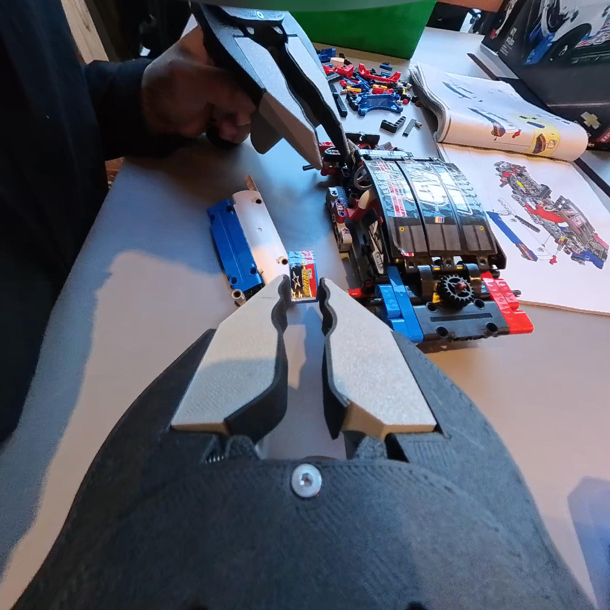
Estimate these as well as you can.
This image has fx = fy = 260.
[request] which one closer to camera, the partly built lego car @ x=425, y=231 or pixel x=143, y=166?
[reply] the partly built lego car @ x=425, y=231
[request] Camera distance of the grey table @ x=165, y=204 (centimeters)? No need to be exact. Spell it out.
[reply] twenty-four centimetres
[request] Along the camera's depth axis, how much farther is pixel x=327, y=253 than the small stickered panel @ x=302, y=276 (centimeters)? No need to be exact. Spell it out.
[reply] eight centimetres
